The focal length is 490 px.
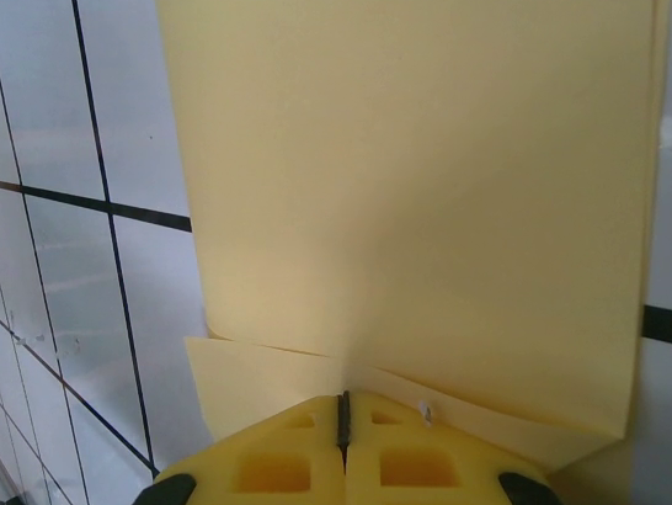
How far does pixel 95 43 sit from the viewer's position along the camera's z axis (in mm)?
138

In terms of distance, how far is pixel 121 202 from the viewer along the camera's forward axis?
0.150m

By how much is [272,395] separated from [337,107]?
0.222 feet

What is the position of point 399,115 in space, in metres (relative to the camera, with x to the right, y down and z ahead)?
(0.010, -0.021, 0.073)

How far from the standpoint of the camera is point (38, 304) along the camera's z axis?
25.0 centimetres

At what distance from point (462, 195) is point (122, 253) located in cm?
12.6

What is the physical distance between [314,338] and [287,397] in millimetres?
20

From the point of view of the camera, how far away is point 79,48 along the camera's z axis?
0.481 ft

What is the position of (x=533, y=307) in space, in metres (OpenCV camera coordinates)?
(0.027, 0.007, 0.065)

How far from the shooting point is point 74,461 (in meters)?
0.273

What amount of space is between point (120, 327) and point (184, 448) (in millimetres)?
49

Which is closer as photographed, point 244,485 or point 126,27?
point 244,485

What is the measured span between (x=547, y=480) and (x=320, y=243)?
5.2 centimetres

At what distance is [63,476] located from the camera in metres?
0.302

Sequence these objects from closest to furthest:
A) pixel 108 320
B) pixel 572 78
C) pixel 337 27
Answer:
pixel 572 78
pixel 337 27
pixel 108 320

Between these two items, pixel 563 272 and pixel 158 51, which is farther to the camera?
pixel 158 51

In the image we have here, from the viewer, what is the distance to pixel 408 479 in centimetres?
7.3

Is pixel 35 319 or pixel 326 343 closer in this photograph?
pixel 326 343

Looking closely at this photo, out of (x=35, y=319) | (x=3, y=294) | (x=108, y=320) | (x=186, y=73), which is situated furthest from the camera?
(x=3, y=294)

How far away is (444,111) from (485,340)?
3.3cm

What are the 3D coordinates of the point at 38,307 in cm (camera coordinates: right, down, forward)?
(-15.5, 2.8, 25.1)

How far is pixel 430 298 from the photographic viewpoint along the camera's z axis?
76 mm

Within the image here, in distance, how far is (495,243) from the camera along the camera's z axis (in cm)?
6.7
